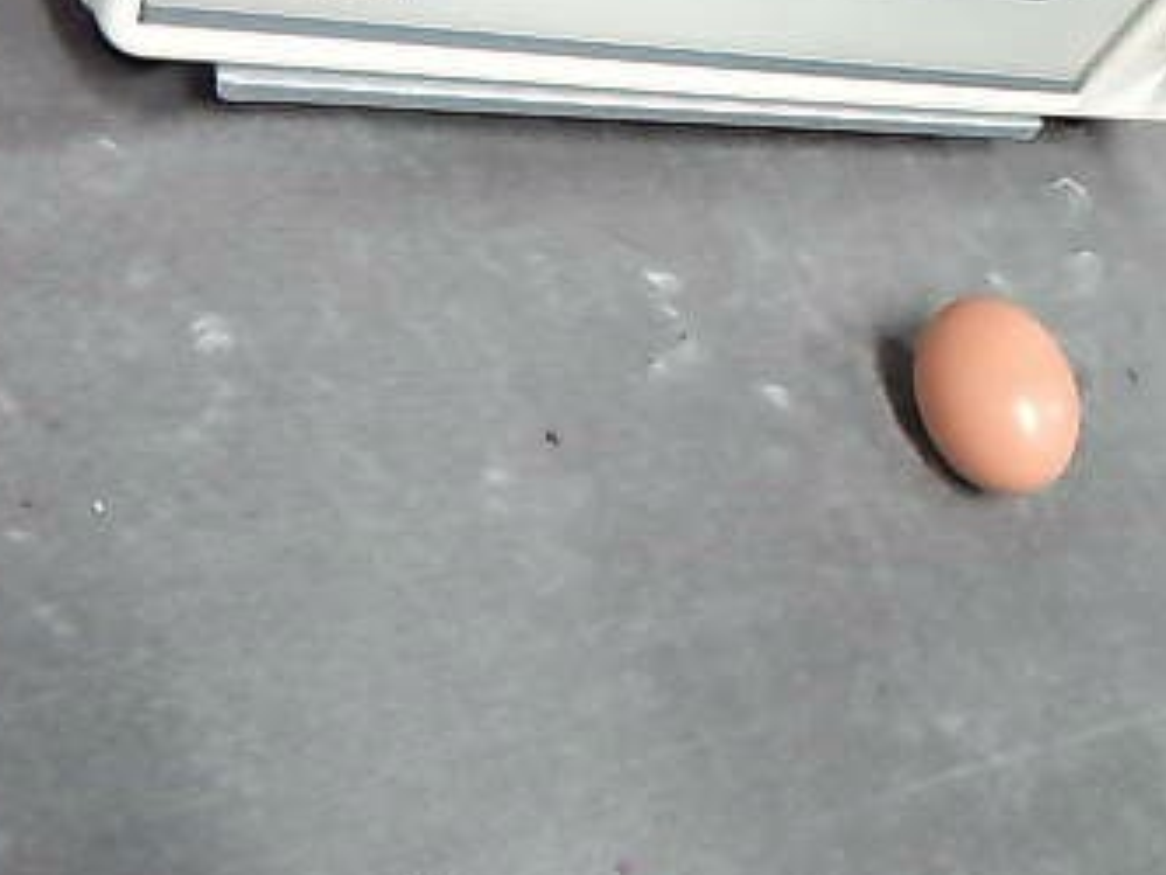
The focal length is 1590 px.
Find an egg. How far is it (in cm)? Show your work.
Location: (992, 383)
Edge pixels: (997, 299), (997, 491)
Size in pixels = 491 - 299 = 192 px
Physical size ≈ 5.5 cm
Distance = focal length × physical size / size in pixels = 1590 × 5.5 / 192 = 45.5 cm
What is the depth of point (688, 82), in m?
0.432
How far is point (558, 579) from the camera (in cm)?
37.2
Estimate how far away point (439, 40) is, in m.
0.383
